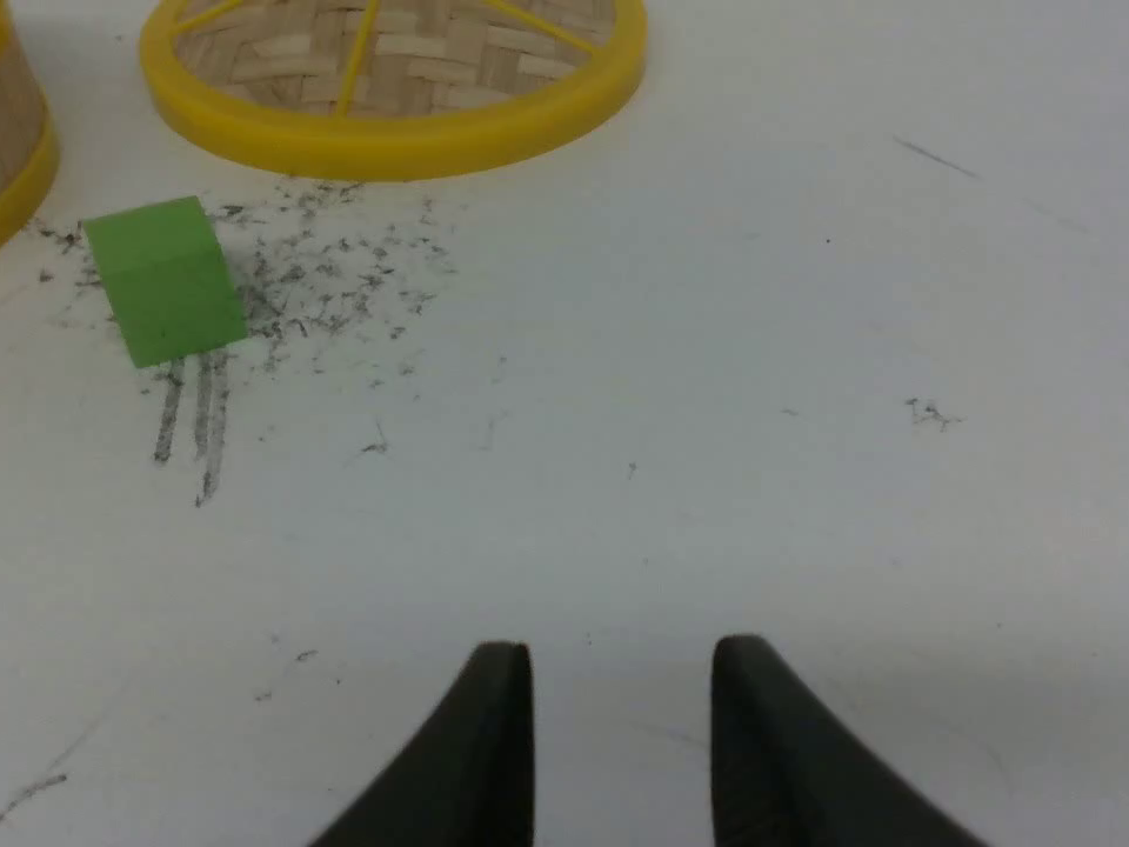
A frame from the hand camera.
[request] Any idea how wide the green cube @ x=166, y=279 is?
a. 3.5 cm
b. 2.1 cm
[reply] a.
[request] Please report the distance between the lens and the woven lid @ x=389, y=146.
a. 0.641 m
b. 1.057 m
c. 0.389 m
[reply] c.
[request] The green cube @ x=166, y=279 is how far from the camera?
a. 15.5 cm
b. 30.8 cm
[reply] b.
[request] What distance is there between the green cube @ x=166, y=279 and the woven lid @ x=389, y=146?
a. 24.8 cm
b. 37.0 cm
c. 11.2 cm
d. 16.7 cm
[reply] c.
